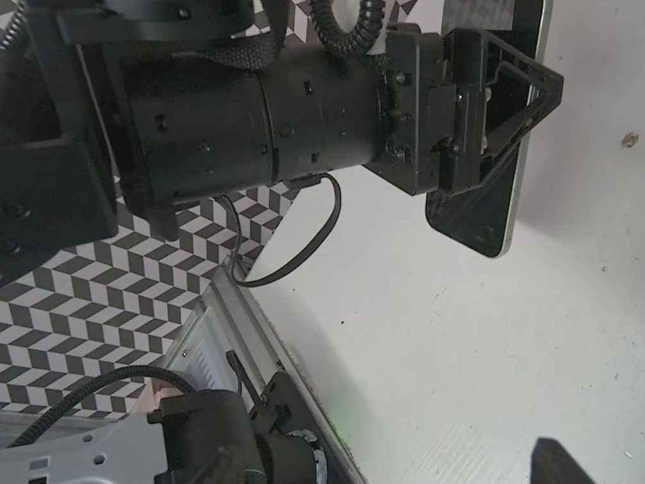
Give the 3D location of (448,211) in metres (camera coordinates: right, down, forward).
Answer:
(0.083, -0.018, 0.272)

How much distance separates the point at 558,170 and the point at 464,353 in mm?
151

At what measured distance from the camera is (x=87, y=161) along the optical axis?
13.9 cm

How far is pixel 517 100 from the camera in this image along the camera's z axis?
8.02 inches

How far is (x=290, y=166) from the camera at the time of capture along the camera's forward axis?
0.177 meters

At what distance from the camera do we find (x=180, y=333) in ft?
2.094

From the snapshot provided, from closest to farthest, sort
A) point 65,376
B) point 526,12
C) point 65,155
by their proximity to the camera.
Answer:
point 65,155, point 526,12, point 65,376

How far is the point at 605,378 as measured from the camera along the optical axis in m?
0.258

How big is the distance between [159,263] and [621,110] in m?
0.530

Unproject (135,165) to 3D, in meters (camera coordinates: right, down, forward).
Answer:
(-0.063, -0.025, 0.153)

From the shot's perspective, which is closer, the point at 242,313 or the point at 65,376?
the point at 242,313

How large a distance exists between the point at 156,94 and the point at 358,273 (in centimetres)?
30.6

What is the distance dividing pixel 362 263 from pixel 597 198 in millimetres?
214

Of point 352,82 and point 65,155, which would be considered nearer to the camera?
point 65,155

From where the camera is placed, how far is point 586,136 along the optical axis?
309 millimetres

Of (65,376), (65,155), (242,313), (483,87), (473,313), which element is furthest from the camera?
(65,376)

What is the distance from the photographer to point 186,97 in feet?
0.498

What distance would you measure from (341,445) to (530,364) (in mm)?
179

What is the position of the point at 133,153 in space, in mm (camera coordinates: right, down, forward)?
(-62, -28, 151)

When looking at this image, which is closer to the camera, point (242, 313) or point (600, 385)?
point (600, 385)

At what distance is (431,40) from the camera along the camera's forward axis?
0.527 ft

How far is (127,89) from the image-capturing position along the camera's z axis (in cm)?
14.6

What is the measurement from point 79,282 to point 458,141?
513 millimetres
